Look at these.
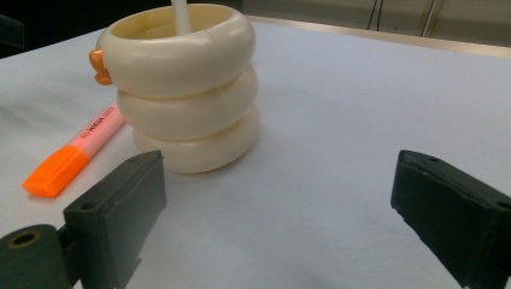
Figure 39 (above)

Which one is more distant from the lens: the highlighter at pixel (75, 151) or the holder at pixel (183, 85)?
The highlighter.
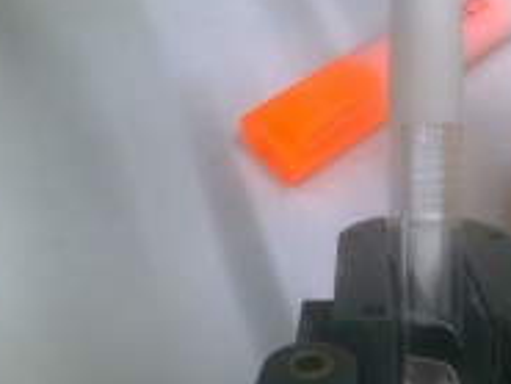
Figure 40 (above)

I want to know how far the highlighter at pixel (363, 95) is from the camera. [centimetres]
17.6 cm.
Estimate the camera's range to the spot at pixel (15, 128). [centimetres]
18.4 cm.
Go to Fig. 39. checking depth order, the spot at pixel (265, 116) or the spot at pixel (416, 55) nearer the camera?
The spot at pixel (265, 116).
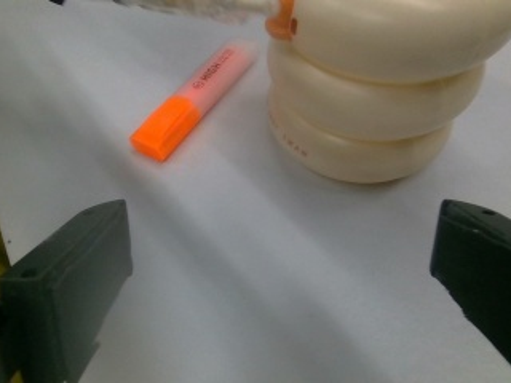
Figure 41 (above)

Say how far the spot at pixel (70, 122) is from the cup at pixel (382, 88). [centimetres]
19.1 cm.
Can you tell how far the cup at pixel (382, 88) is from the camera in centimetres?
13.9 cm.
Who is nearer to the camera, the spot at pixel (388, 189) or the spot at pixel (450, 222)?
The spot at pixel (450, 222).
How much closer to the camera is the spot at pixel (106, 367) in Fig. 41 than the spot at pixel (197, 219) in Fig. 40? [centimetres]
3.0 cm.
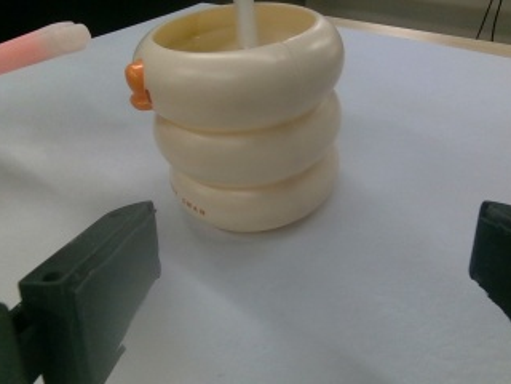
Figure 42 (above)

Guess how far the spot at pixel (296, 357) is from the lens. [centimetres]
14.0 cm.
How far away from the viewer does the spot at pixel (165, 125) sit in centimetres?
16.6 cm.
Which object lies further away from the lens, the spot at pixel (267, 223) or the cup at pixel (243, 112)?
The spot at pixel (267, 223).
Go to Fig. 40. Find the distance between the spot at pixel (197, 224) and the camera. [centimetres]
16.7 cm.
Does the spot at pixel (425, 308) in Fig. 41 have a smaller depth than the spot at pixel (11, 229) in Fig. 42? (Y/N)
Y.
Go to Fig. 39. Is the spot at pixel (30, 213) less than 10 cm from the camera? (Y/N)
N.
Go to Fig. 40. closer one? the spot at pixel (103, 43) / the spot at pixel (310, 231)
The spot at pixel (310, 231).
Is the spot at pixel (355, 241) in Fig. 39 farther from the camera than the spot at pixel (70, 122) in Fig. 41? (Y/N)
N.
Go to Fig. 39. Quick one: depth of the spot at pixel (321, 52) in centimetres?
35.2 cm.
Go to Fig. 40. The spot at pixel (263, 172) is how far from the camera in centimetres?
17.7 cm.
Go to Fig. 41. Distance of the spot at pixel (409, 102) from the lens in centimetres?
14.1 cm.
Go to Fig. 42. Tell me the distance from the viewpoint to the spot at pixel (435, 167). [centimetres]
22.0 cm.
